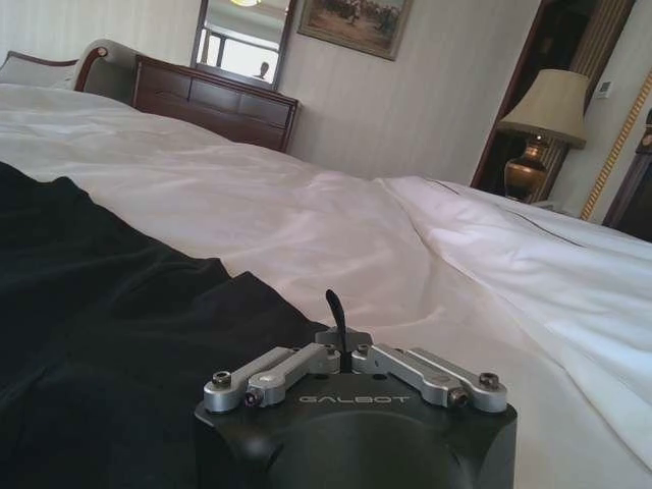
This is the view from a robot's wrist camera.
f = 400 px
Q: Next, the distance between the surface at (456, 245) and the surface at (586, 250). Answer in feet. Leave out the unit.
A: 0.7
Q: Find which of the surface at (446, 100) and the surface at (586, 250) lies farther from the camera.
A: surface at (446, 100)
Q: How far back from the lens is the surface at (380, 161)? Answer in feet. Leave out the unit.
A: 11.0
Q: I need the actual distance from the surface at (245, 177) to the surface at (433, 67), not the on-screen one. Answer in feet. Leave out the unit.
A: 9.6
